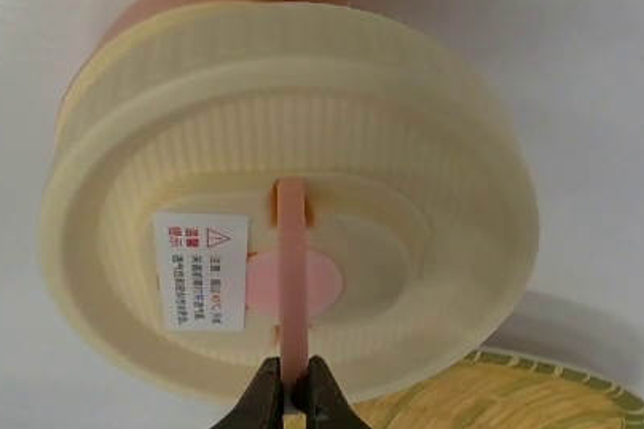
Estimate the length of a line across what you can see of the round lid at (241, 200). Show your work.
Real size ~ 10.5 cm
Endpoints: (45, 198), (534, 204)
Size in pixels = sqrt((534 - 45)**2 + (204 - 198)**2) = 489 px
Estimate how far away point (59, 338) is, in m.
0.299
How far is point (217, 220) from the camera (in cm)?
13.8
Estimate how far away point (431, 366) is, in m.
0.174
